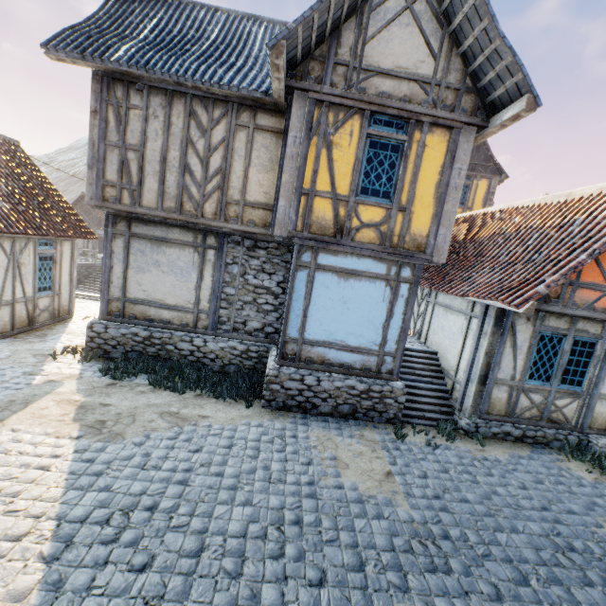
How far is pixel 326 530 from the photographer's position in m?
4.19

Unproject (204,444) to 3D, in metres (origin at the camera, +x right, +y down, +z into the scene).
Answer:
(-1.79, 2.58, 5.53)

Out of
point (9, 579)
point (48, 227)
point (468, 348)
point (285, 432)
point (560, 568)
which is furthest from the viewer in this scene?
point (48, 227)

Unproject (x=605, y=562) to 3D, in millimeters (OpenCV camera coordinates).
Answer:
(4407, 3786, 4414)

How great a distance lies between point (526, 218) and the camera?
8492mm

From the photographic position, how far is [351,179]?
6.70 m

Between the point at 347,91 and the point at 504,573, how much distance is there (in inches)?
334

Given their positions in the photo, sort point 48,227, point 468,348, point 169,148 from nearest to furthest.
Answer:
point 169,148
point 468,348
point 48,227

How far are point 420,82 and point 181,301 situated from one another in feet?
25.3

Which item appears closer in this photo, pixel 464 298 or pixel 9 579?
pixel 9 579

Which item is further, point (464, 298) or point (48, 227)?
point (48, 227)

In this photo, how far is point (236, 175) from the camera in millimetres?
7398

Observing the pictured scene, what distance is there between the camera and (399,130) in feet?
21.6

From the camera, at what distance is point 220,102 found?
23.3 ft

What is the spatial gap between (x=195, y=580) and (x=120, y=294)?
7.09m

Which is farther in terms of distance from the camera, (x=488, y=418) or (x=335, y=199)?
(x=488, y=418)

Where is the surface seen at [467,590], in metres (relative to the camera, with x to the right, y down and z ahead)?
(2.00, 3.50, 3.70)

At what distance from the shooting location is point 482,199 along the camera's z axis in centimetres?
1817

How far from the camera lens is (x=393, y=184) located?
6758 millimetres

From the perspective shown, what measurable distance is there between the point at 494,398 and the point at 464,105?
22.2ft

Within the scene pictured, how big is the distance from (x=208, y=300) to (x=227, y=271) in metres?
0.99

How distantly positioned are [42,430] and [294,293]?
5240 mm

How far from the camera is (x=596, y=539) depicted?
4.82 m
